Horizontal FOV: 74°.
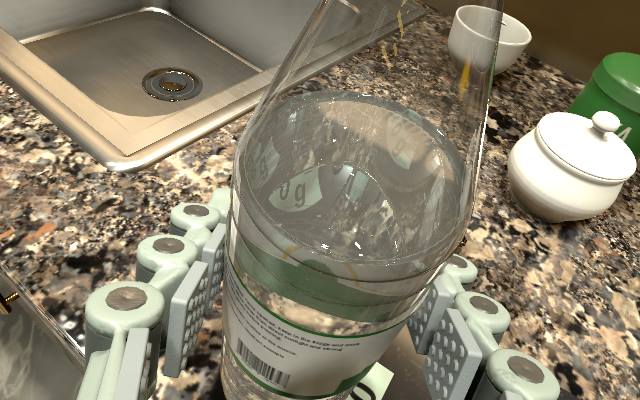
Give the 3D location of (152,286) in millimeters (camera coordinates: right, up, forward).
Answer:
(-37, -19, 93)

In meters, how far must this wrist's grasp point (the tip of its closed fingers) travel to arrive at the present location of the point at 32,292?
0.20

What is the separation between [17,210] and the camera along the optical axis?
278 mm

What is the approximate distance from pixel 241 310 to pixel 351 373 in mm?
39

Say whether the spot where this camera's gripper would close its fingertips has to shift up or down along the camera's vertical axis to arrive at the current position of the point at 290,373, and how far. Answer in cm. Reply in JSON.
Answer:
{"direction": "down", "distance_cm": 3.1}

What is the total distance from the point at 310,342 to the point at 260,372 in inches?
1.37

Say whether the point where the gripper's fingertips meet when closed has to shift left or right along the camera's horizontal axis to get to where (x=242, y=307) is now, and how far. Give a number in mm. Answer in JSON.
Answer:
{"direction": "left", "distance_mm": 21}

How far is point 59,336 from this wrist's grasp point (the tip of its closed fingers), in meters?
0.19

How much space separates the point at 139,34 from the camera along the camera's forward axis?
0.74m

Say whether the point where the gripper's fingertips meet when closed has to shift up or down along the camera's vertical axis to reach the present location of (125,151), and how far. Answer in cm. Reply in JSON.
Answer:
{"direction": "up", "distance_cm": 5.7}

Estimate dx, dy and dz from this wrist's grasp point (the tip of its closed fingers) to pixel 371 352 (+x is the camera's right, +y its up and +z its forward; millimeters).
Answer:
(14, -23, -30)

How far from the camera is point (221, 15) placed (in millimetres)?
736

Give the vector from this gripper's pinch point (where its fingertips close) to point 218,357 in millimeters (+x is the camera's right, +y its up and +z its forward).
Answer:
(-58, -70, 93)

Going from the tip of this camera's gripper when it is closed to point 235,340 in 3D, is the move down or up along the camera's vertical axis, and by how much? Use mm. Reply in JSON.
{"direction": "down", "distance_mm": 25}

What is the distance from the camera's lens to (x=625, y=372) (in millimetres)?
286

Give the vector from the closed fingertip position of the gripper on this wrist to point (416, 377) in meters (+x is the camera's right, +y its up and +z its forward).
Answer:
(0.053, -0.080, 0.089)

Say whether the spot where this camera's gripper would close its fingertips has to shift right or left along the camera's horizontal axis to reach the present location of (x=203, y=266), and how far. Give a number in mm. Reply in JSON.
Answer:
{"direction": "left", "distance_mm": 29}

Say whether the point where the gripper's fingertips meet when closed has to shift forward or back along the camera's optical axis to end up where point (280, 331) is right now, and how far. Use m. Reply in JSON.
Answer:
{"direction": "back", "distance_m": 0.041}

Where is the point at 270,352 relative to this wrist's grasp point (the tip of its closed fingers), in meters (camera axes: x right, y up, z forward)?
(-0.014, -0.023, -0.030)
